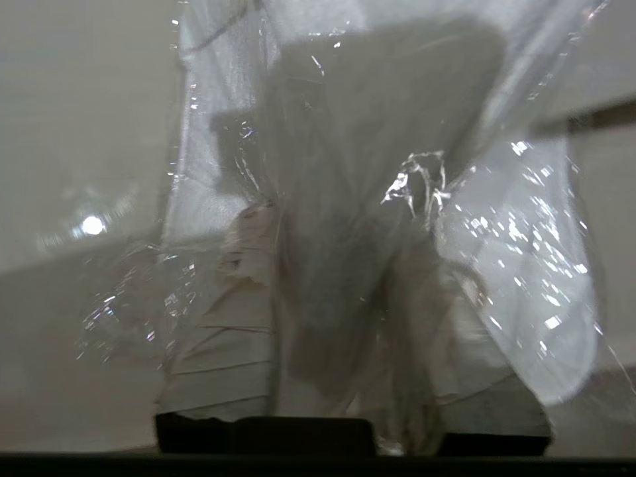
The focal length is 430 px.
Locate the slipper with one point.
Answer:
[344,199]

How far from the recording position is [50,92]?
0.350m

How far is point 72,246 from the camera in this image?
1.295 feet

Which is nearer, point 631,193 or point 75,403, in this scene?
point 631,193

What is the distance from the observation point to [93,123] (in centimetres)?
35.4

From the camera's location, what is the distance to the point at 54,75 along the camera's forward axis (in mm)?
346

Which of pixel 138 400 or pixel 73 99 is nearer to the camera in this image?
pixel 73 99

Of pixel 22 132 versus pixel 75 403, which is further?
pixel 75 403

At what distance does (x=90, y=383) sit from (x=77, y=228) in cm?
17.3

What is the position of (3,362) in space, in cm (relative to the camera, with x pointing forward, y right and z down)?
(44.1, -34.0, 13.5)

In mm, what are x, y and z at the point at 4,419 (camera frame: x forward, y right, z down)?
(464, -357, 206)

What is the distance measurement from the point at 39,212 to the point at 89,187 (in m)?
0.064

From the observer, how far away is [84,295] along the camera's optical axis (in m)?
0.411

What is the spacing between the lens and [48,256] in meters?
0.399

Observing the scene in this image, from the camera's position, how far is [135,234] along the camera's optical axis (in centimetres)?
38.6

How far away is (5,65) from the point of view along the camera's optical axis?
347 mm

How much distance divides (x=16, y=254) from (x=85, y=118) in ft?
0.520

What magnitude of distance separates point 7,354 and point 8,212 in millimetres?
161
